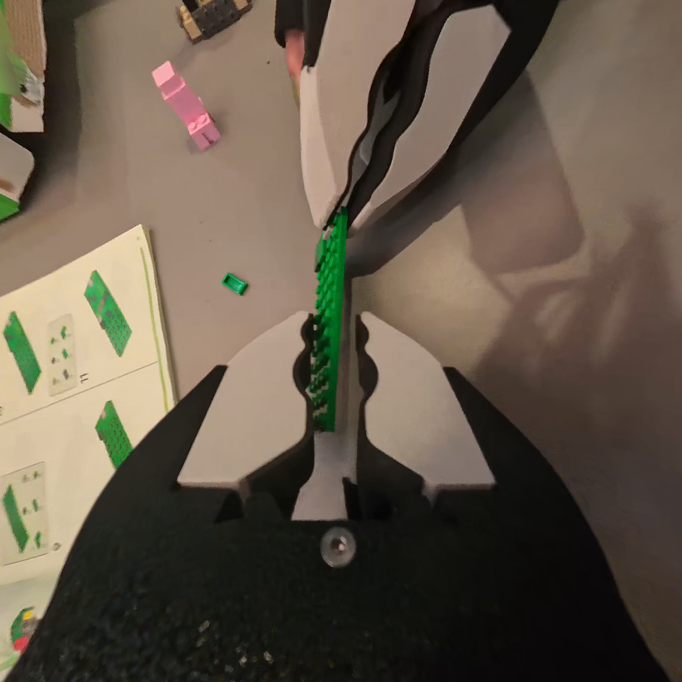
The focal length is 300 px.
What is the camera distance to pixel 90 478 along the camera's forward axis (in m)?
0.183

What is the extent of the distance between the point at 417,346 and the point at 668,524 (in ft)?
0.394

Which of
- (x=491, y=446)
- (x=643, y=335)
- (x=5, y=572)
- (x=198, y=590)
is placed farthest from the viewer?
(x=5, y=572)

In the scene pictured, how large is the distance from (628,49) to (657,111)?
3.8cm

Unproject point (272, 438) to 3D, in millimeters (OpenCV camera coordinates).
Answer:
(-17, 23, 72)

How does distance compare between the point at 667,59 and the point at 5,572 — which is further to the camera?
the point at 5,572

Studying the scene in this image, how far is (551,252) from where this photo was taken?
5.67 inches

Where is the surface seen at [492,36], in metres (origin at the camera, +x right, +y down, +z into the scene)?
(0.055, -0.110, 0.108)

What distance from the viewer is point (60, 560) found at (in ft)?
0.585

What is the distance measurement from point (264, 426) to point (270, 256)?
0.427 feet

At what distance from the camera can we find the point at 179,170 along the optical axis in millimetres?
209

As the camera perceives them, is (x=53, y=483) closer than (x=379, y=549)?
No

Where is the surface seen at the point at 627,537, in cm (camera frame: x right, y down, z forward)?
(11.1, 7.6, 12.1)

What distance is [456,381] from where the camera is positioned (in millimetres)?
91

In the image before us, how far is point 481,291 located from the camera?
0.488 feet

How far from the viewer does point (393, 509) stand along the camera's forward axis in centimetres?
14.2

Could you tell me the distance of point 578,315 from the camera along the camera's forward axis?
13.7cm

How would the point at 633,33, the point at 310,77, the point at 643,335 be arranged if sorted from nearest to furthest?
the point at 310,77, the point at 643,335, the point at 633,33

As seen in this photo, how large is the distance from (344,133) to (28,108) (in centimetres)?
24.4

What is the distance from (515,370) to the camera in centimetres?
14.0

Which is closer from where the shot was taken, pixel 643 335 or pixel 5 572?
pixel 643 335

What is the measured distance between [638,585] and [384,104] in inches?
9.90

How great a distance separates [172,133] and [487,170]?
0.715 feet
